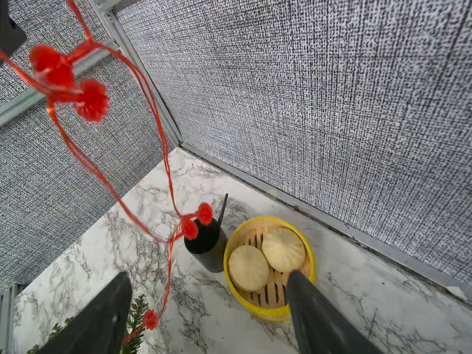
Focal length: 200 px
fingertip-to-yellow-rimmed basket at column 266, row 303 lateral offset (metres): right 0.100
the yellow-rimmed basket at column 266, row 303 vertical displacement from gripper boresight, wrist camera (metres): down 0.264
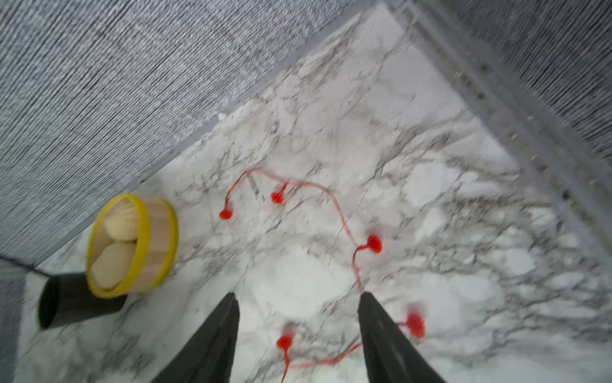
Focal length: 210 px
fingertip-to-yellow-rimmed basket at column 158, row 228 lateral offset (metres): left 0.243
